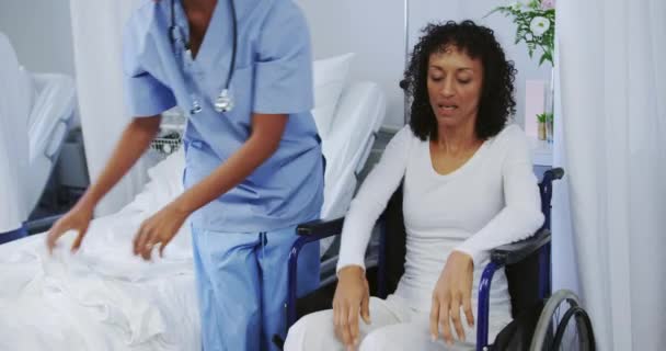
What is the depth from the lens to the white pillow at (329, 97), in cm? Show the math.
Edges: (340, 54), (321, 138)
True size parallel to the image plane ≈ 29.9 cm
Size in the image = √((340 - 321)² + (138 - 54)²) = 86 px
Focal length ≈ 660 px
Depth = focal length · true size / size in the image = 660 · 29.9 / 86 = 229.5 cm
